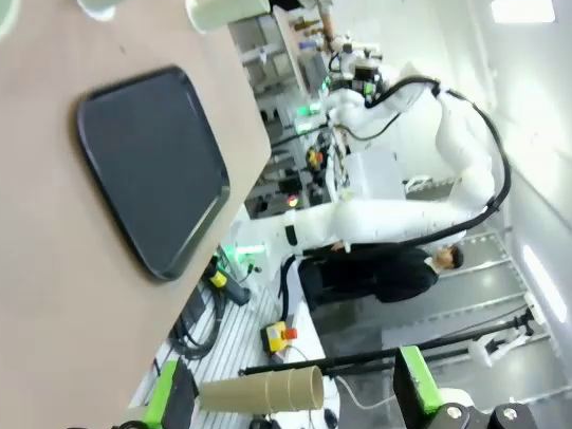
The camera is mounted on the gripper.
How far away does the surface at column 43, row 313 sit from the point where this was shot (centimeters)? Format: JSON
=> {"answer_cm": 29.1}
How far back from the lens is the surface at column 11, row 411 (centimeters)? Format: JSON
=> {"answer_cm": 22.3}
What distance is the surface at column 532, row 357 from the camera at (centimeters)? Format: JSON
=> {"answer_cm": 268.3}
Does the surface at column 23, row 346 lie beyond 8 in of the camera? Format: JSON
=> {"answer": true}
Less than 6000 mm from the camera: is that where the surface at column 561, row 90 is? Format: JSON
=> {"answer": true}
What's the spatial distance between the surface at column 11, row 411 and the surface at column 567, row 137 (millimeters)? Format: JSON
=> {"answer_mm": 3388}
